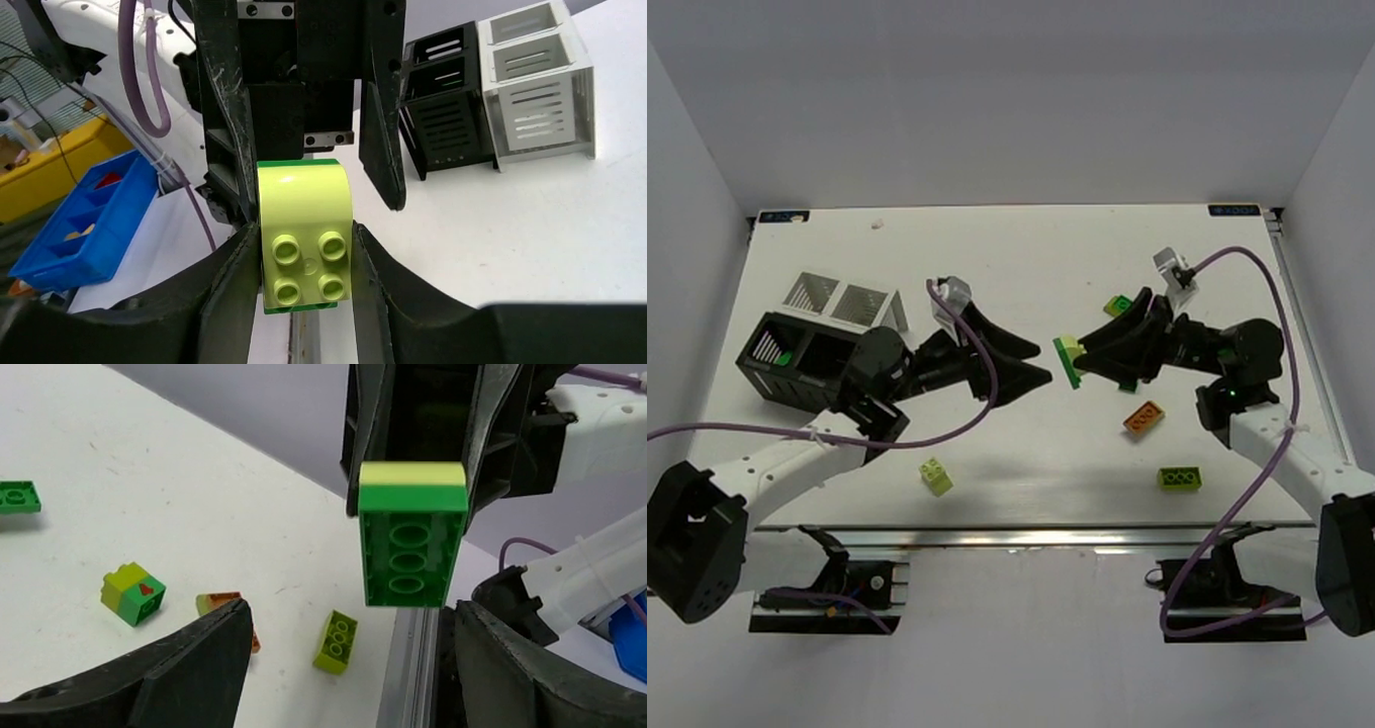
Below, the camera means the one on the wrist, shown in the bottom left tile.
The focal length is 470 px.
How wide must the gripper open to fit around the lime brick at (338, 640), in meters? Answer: 0.030 meters.
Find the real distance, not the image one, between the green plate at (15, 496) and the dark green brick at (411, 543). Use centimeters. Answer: 41.7 centimeters.
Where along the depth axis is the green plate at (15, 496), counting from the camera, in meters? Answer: 0.410 meters.
